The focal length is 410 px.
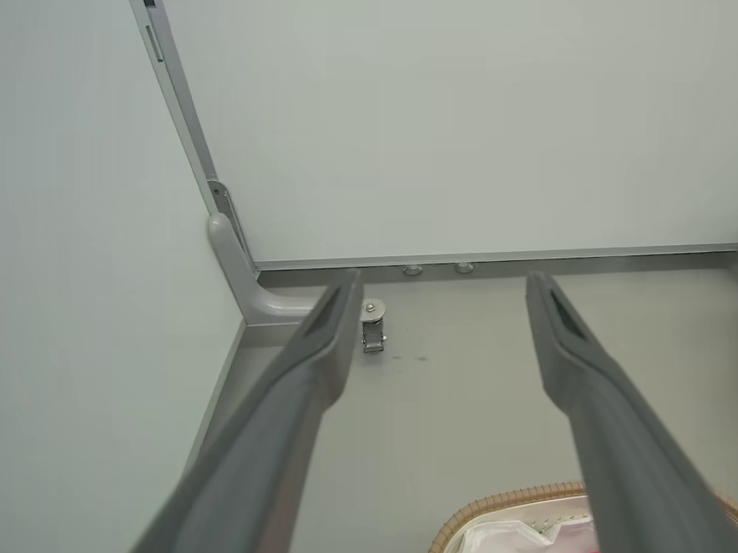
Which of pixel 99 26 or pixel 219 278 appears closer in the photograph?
pixel 99 26

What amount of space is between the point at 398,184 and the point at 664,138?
0.418 metres

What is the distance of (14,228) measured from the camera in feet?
0.926

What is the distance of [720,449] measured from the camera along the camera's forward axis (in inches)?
18.91

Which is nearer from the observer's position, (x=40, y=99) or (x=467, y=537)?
(x=40, y=99)

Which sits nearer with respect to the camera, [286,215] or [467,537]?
[467,537]

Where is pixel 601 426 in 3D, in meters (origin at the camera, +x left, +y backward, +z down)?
(-0.039, -0.064, 0.026)

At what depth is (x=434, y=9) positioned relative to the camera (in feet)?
1.544

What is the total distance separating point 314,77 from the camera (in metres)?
0.533

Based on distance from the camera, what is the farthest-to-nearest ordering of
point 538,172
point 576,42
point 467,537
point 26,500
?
point 538,172, point 576,42, point 467,537, point 26,500

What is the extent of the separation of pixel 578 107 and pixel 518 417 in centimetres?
45.2

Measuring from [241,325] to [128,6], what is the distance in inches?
15.86

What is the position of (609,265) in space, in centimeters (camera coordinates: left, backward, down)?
(-49.6, -77.6, -2.2)

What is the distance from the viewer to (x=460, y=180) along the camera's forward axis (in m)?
0.619

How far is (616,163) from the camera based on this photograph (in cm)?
58.5

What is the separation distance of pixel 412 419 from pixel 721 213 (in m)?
0.650

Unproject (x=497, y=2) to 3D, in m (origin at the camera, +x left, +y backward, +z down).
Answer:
(-0.153, -0.459, -0.333)

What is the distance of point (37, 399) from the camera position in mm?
298

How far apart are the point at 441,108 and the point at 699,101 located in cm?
38.4

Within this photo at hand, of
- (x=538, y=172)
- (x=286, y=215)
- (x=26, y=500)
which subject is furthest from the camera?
(x=286, y=215)

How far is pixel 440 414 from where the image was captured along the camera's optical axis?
578 mm

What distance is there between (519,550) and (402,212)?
1.563 ft

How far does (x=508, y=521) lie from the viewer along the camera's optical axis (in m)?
0.356
